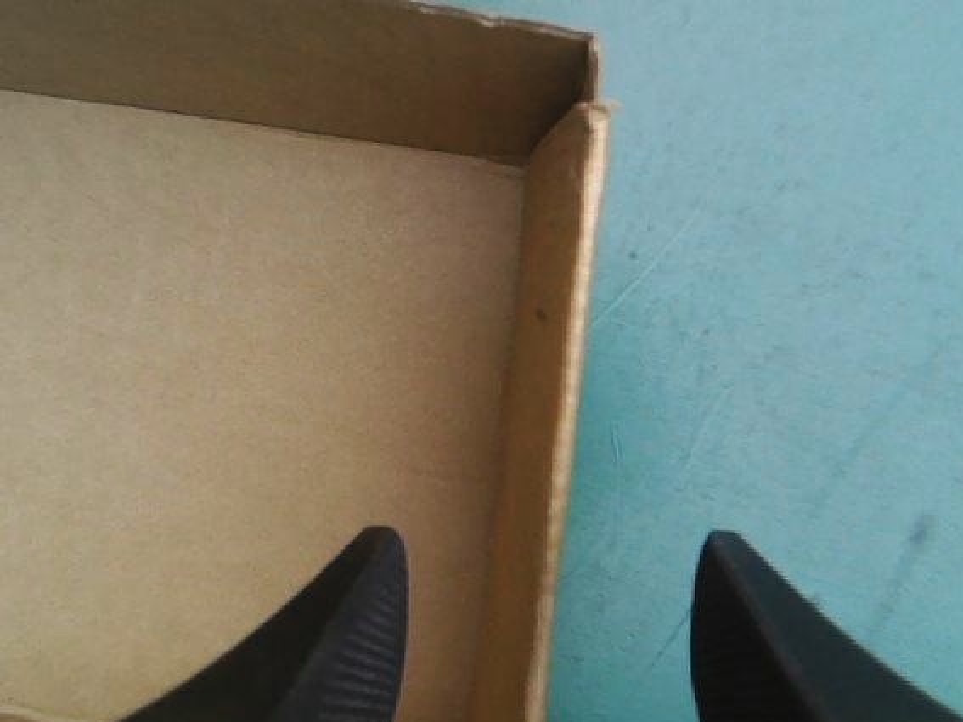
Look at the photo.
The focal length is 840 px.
(1) Shift needed to aim at the box near (299, 225), excluding any forward motion (inches)?
Solution: 2.8 inches to the left; 1.0 inches up.
(2) How far to go forward till I'm level with the box near (299, 225) (inches)?
Solution: ~5.4 inches.
